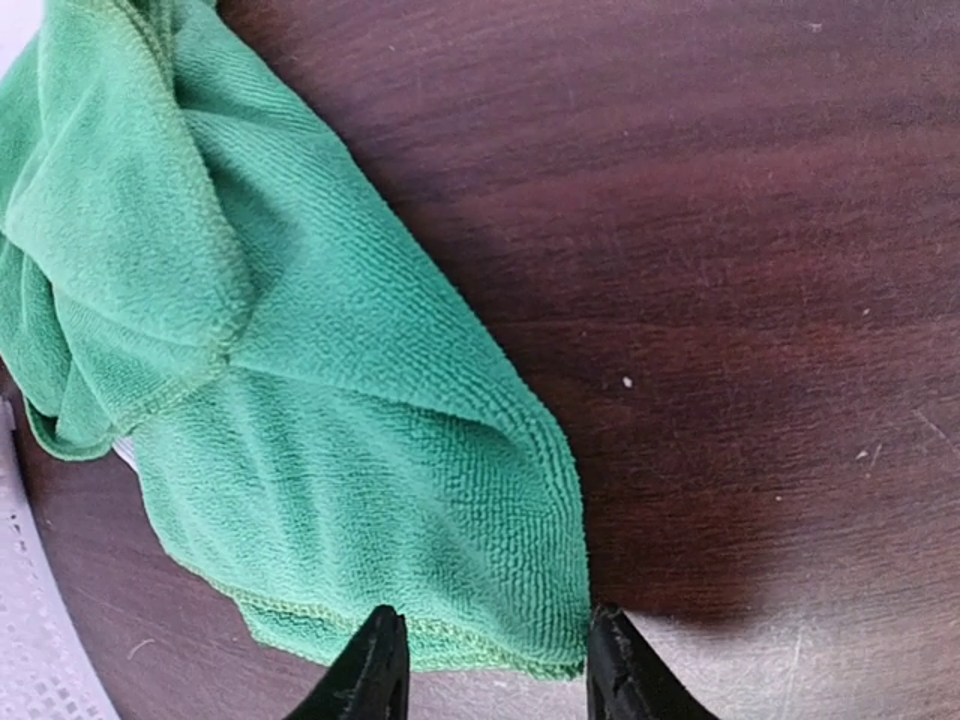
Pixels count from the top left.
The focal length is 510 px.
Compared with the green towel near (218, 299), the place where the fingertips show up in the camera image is lower.
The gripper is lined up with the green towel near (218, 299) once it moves 0.05 meters left and 0.06 meters up.
